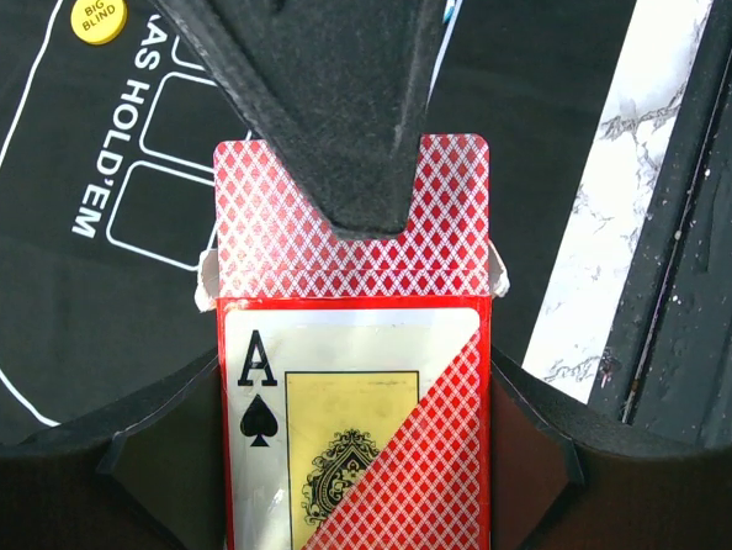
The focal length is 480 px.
Euclidean distance pixel (x=274, y=456) to the red card box at (x=290, y=268) - 0.044 meters
yellow BIG BLIND disc pixel - (x=97, y=12)
